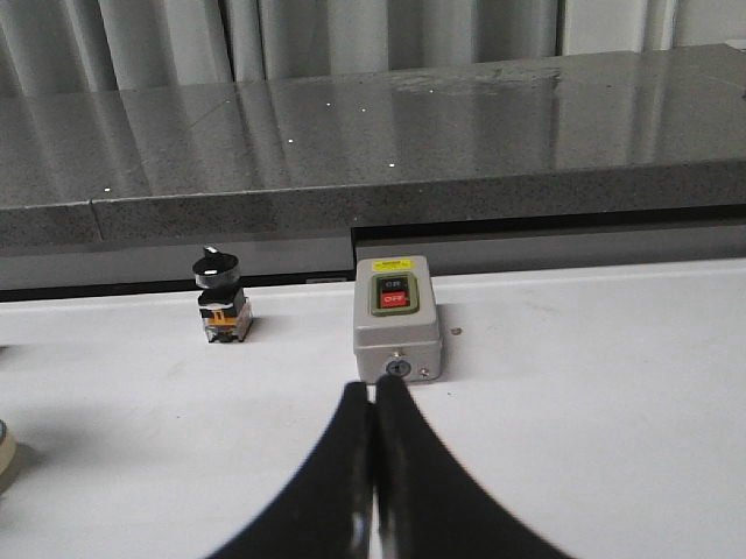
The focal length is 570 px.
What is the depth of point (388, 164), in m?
0.51
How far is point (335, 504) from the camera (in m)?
0.07
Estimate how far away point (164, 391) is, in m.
0.40
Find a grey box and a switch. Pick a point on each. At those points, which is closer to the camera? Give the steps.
Grey box: pixel (399, 317), depth ≈ 37.1 cm
Switch: pixel (222, 297), depth ≈ 42.7 cm
Compare the depths: 37.1 < 42.7
Closer: grey box
